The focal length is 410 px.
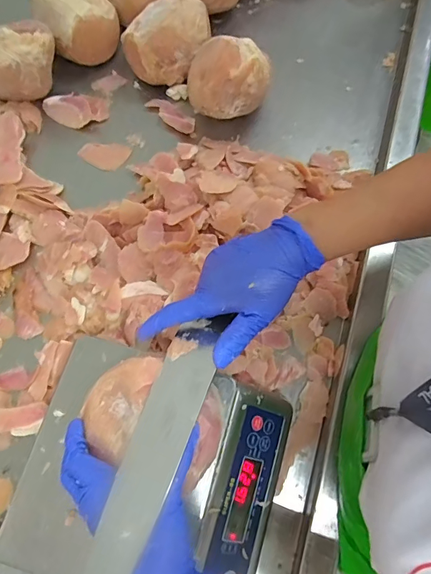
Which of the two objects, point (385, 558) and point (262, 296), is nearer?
point (385, 558)

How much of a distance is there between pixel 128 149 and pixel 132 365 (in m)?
0.442

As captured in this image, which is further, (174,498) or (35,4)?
(35,4)

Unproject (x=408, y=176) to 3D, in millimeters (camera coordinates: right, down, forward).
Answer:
(171, -98, 354)

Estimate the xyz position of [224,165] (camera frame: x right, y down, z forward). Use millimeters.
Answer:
(14, -179, 599)

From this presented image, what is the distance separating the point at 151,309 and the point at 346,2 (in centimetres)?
68.0

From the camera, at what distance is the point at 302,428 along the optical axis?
50.5cm

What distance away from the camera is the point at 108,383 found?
36.4cm

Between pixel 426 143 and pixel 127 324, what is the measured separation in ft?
5.195

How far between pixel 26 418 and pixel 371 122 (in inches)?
26.14

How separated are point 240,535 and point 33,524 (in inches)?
8.27

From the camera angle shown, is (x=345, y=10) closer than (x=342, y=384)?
No

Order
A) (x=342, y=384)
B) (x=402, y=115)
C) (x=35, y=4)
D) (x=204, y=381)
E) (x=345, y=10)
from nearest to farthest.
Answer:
(x=204, y=381)
(x=342, y=384)
(x=402, y=115)
(x=35, y=4)
(x=345, y=10)

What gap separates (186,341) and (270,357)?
0.200 metres

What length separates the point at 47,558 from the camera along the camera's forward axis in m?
0.383

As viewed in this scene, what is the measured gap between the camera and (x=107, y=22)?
666mm

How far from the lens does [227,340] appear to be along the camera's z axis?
337 millimetres

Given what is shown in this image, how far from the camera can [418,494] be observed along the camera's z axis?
24.3 centimetres

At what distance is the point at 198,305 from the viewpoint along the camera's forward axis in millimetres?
354

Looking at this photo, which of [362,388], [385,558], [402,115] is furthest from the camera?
[402,115]

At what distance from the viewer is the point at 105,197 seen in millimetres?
652

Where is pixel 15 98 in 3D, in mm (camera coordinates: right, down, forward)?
(-330, -311, 679)

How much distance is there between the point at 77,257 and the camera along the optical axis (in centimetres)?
57.2
